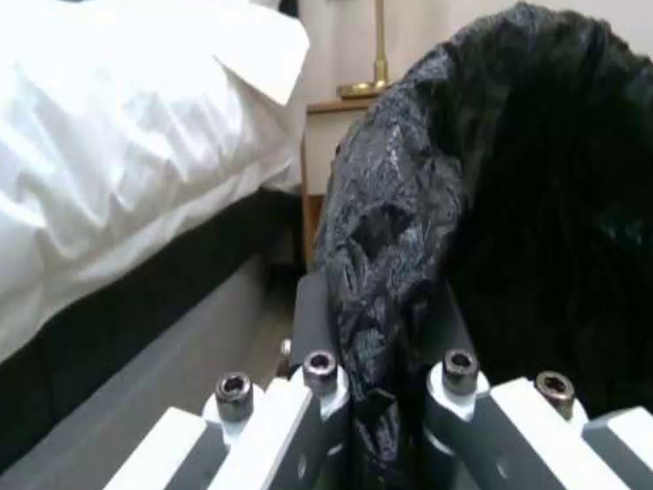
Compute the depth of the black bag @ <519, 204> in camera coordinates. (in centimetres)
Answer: 19.0cm
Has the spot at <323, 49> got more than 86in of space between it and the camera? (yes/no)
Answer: no
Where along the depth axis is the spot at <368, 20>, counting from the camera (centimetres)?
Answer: 126.1cm
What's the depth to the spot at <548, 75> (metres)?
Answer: 0.161m
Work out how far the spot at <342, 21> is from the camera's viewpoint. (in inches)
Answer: 50.5in
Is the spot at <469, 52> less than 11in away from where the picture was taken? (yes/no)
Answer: yes
